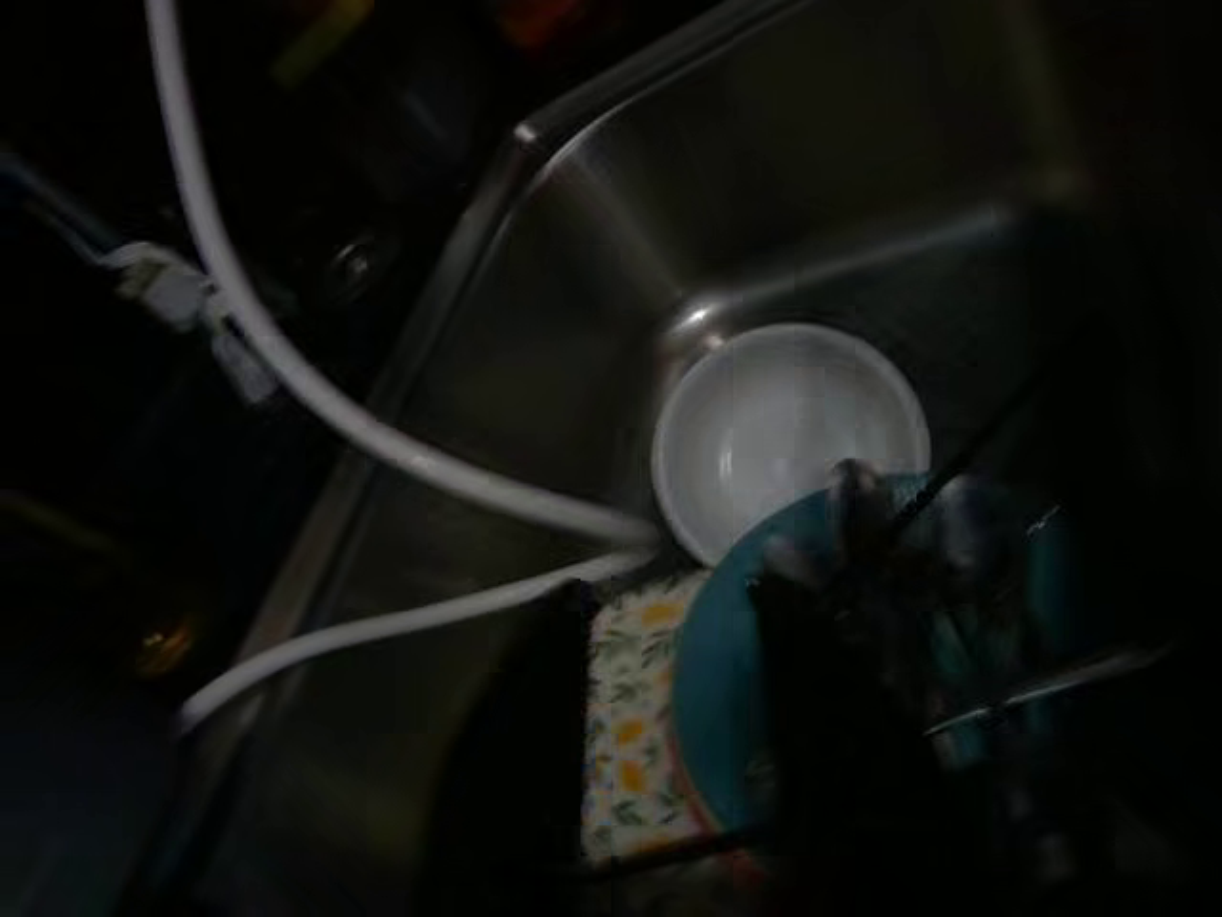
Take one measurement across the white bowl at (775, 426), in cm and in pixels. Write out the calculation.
True size ≈ 14.8 cm
Endpoints: (653, 481), (901, 372)
Size in pixels = √((901 − 653)² + (481 − 372)²) = 271 px
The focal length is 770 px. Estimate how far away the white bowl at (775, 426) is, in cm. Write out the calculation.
Distance from the camera = focal length × true size ÷ size in pixels = 770 × 14.8 ÷ 271 = 42.1 cm
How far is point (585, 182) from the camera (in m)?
0.49
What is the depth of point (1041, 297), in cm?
42.3
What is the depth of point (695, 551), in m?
0.43
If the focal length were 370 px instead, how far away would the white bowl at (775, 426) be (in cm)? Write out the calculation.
Distance from the camera = focal length × true size ÷ size in pixels = 370 × 14.8 ÷ 271 = 20.2 cm
